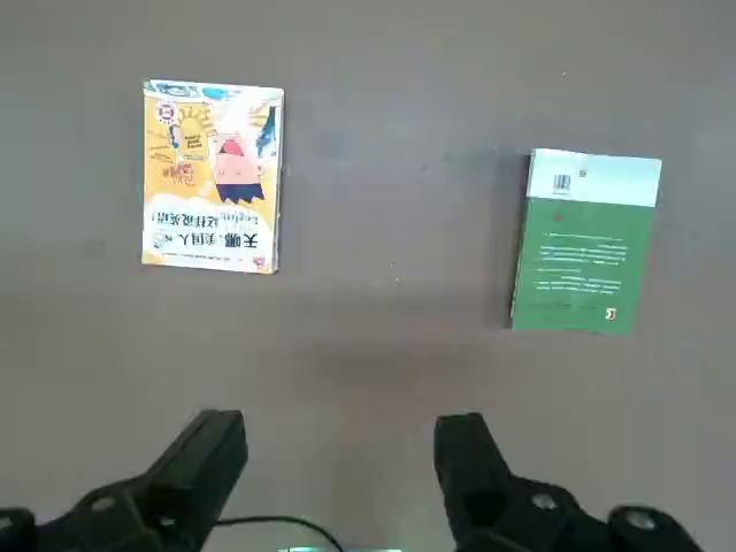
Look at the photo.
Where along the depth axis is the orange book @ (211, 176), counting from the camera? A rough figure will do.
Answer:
I'd say 579 mm.
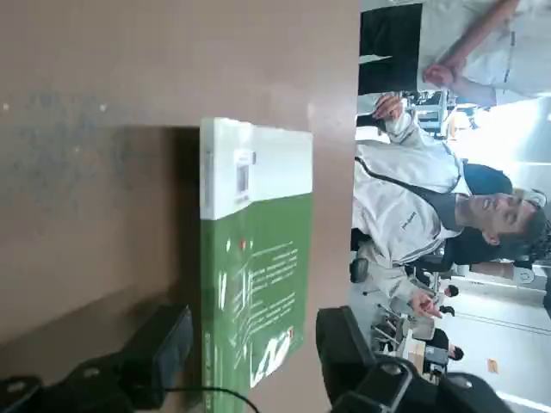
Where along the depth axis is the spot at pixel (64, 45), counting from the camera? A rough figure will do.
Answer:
I'd say 155 mm.
